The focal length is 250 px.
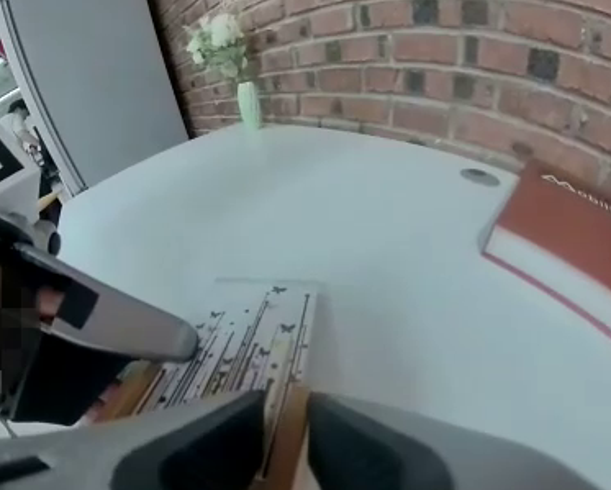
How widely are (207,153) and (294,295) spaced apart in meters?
0.482

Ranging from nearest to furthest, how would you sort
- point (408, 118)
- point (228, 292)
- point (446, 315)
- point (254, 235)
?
point (446, 315)
point (228, 292)
point (254, 235)
point (408, 118)

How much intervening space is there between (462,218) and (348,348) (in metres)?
0.195

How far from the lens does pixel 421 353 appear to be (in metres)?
0.142

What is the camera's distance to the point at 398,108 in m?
0.422

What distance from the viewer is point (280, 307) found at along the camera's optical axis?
0.173 m

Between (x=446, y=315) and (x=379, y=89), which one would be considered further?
(x=379, y=89)

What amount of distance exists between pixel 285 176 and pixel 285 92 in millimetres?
365

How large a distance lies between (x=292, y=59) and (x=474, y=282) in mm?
597

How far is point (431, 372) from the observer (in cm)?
13.1

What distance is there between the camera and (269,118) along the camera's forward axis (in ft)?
2.254

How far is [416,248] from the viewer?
0.217 meters

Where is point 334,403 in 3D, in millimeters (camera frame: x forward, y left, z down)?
(87, -13, 63)

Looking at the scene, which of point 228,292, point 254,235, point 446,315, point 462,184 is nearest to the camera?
point 446,315

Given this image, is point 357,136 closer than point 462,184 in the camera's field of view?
No

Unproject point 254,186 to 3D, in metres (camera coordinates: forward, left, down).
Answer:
(0.355, 0.073, -0.087)

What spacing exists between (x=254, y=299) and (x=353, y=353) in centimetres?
8.3

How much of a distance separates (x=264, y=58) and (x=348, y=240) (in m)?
0.606

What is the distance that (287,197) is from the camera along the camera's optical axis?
1.029 feet

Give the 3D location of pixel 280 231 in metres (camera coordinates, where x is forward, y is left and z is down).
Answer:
(0.257, 0.026, -0.014)

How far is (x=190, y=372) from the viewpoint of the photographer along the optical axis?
4.90 inches

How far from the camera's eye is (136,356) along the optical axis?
0.097 m

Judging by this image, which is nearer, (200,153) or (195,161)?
(195,161)
